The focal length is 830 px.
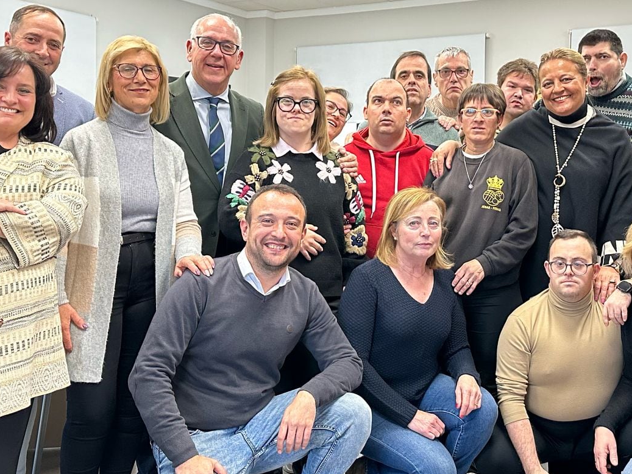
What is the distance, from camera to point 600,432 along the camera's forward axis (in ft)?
8.43

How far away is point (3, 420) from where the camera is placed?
223 cm

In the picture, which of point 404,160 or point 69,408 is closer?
point 69,408

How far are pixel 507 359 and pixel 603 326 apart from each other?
1.09 ft

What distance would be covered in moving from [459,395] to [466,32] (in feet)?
22.3

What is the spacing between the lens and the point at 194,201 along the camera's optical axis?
9.40 ft

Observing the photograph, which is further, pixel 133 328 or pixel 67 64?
pixel 67 64

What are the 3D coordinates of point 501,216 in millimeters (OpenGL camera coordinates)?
(649, 71, -2860)

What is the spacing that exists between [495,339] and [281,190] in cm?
98

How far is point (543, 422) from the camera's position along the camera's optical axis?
2.77m

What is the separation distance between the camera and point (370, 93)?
3.15m

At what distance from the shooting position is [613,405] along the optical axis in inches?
103

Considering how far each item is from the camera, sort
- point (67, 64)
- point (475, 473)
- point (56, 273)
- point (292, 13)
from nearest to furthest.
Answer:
point (56, 273) → point (475, 473) → point (67, 64) → point (292, 13)

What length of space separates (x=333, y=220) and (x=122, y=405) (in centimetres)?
89

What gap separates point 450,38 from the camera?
891 centimetres

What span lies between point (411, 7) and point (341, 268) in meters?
6.86

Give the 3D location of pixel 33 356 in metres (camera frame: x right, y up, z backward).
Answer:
(-0.71, -0.30, -2.21)

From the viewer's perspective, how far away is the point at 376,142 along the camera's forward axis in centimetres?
314

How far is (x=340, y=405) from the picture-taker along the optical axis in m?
2.50

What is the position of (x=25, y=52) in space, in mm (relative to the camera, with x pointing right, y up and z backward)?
(-800, 512, -2346)

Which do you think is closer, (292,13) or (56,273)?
(56,273)

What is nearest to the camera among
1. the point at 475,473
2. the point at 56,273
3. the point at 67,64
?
the point at 56,273

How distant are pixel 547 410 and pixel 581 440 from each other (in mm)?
160
